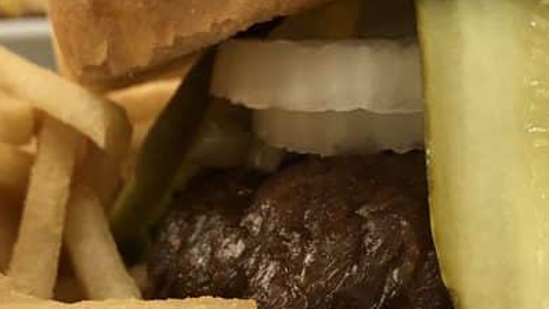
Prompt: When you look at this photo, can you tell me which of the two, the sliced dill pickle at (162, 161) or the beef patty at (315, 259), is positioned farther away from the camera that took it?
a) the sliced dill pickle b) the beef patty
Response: a

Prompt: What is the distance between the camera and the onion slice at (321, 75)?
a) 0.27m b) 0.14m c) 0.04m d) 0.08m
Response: a

